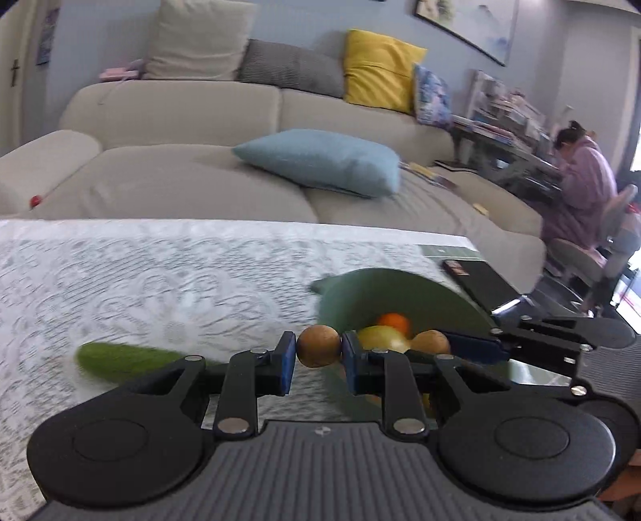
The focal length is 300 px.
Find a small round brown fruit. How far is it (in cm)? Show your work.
Position in the image: (319, 342)
Edges: (318, 325), (318, 367)
Size in the image = 367 − 325 = 42 px
Actual size ≈ 2.1 cm
Depth = focal length × actual size / size in the image = 300 × 2.1 / 42 = 15.0 cm
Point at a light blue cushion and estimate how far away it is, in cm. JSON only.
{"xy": [335, 161], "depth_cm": 73.1}
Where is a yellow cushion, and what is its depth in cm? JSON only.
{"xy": [379, 62], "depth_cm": 116.5}
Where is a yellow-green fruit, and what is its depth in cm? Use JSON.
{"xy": [377, 337], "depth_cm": 26.5}
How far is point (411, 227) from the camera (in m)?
0.73
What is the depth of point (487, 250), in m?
0.85
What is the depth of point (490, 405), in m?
0.06
